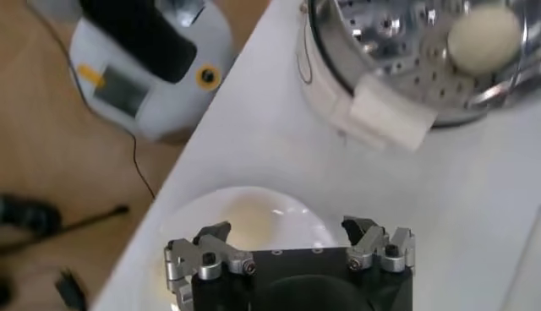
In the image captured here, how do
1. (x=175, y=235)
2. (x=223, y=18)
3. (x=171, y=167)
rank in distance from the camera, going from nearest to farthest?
(x=175, y=235), (x=223, y=18), (x=171, y=167)

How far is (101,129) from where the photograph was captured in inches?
45.31

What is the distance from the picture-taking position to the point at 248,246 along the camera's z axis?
0.441 m

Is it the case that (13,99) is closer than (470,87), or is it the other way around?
(470,87)

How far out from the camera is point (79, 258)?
1.095 meters

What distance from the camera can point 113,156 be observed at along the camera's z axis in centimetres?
114.5

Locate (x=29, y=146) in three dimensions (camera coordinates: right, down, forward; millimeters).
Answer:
(-988, -58, 1116)

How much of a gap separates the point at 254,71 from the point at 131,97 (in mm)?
644

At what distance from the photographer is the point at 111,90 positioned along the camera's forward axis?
0.936 meters

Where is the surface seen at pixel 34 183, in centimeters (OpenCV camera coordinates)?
(-95.8, 9.2, 110.5)

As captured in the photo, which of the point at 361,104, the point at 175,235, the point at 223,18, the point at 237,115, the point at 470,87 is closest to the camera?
the point at 361,104

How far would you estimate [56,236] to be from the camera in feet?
3.592

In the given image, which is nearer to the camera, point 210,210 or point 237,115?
point 210,210

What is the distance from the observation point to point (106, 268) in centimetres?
110.1

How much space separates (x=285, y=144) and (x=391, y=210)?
0.216 metres

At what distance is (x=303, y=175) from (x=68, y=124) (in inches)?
44.53

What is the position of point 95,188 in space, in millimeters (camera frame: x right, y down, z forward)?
(-721, 114, 1126)

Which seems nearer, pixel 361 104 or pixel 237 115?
pixel 361 104

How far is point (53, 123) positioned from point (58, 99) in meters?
0.105

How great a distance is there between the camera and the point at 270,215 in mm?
442

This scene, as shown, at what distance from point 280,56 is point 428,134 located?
0.299m

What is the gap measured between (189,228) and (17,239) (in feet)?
3.640

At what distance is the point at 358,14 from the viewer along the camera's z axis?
0.340 metres
